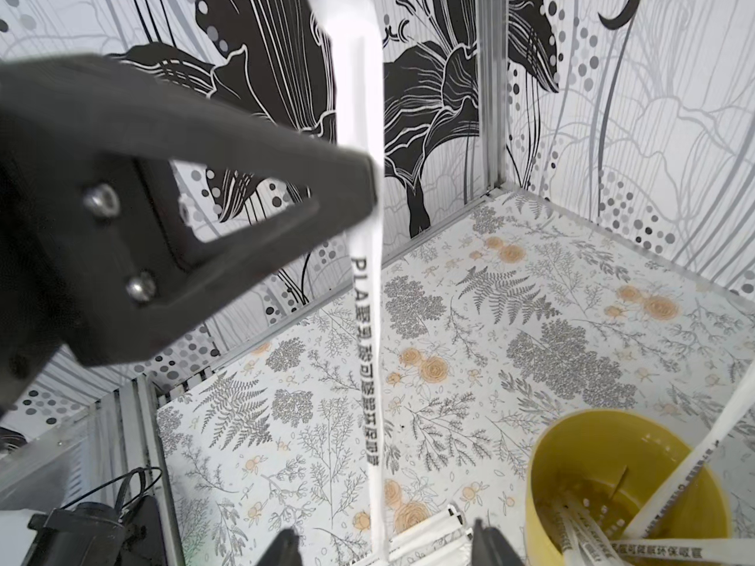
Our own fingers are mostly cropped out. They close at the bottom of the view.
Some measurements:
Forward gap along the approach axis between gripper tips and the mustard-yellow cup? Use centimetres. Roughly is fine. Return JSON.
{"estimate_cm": 18}
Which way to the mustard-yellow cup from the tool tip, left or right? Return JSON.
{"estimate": "right"}
